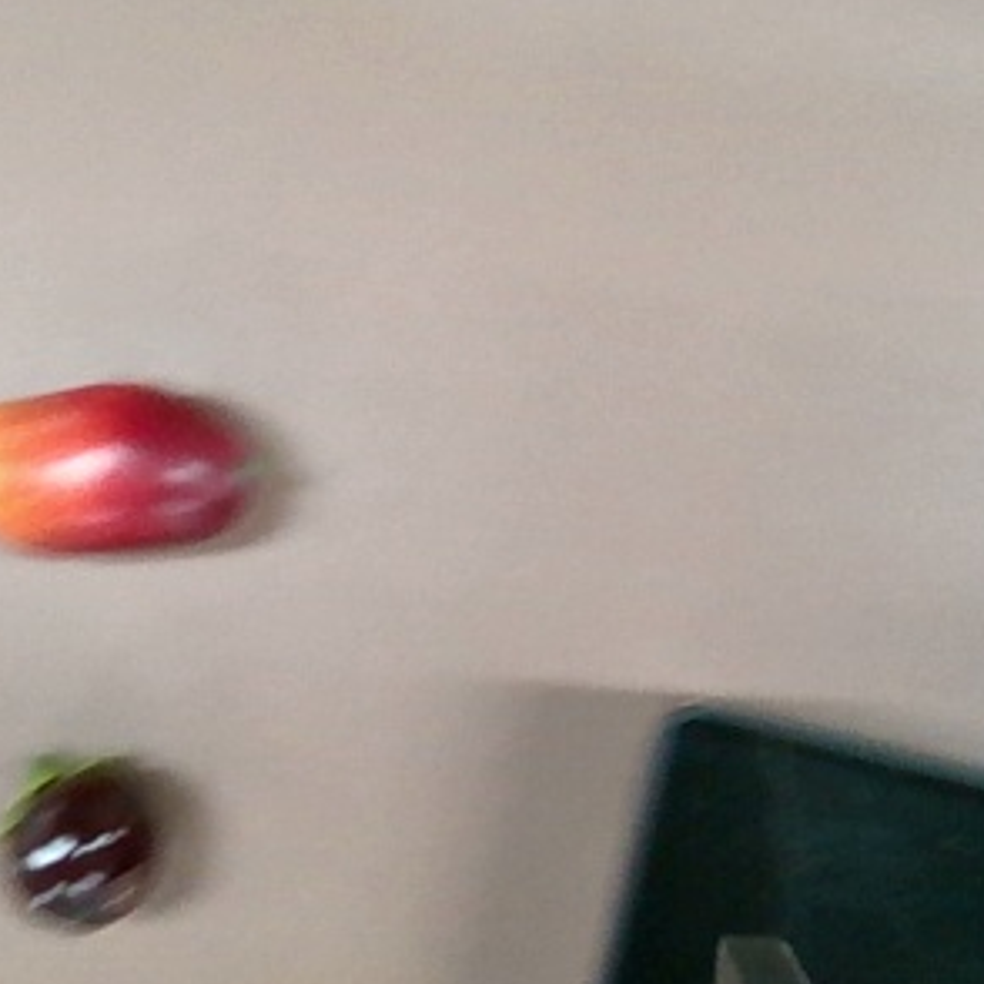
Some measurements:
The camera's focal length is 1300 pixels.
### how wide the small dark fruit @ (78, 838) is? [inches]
roughly 2.1 inches

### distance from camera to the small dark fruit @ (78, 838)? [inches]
roughly 18.6 inches

